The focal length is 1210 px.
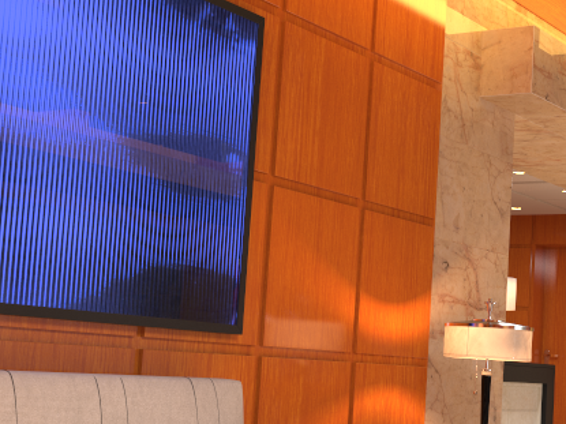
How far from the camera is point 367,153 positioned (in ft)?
20.9

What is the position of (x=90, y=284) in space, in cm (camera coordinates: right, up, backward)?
(-73, -28, -466)

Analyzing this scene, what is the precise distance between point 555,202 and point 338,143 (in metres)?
7.56

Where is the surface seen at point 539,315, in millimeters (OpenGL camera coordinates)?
(3283, -1327, -15307)

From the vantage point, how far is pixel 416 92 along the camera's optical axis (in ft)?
22.3

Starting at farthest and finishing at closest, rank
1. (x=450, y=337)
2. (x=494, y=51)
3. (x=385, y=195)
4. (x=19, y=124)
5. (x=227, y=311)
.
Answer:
(x=494, y=51) > (x=385, y=195) > (x=450, y=337) > (x=227, y=311) > (x=19, y=124)

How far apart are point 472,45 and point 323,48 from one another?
1713mm

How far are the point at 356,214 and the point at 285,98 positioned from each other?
82cm

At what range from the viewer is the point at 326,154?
19.8 ft

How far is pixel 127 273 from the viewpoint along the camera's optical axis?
4.82 metres

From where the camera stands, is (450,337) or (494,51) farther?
(494,51)

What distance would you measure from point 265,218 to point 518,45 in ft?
8.40

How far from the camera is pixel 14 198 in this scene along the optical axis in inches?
172

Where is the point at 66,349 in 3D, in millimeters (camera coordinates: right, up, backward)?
(-816, -520, -4623)

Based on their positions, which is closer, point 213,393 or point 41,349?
point 41,349

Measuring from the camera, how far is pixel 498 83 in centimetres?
743

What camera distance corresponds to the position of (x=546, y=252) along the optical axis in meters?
15.5

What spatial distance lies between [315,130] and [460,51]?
5.64 ft

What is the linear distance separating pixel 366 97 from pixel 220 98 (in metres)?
1.27

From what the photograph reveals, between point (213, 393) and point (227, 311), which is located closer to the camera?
point (213, 393)

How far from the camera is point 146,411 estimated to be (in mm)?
4557

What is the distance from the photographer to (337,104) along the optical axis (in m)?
6.14

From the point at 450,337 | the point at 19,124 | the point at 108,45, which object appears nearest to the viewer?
the point at 19,124
